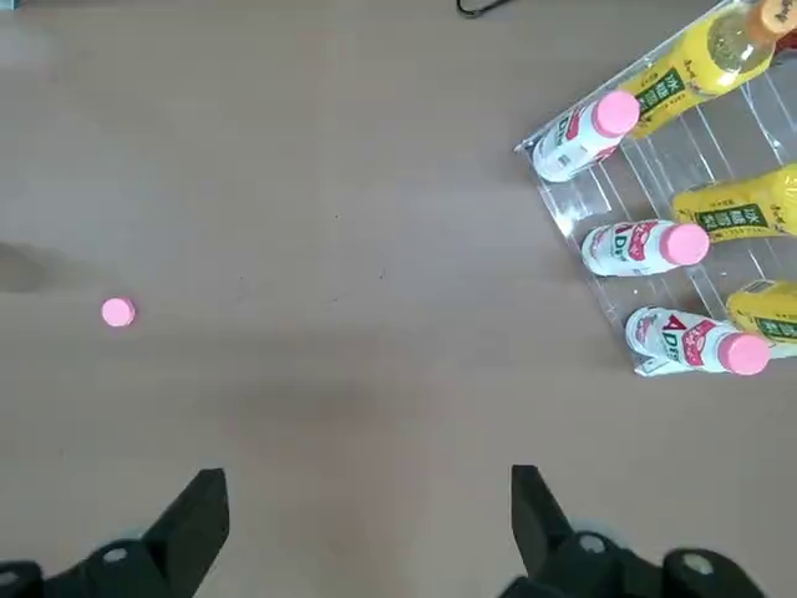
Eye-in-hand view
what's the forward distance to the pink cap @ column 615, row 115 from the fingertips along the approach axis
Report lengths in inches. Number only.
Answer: 12.2
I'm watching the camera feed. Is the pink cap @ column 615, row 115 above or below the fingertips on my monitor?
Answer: above
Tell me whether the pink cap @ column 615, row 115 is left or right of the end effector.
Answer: right
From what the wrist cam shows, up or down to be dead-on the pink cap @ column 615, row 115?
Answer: up
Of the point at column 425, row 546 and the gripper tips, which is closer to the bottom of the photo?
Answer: the point at column 425, row 546
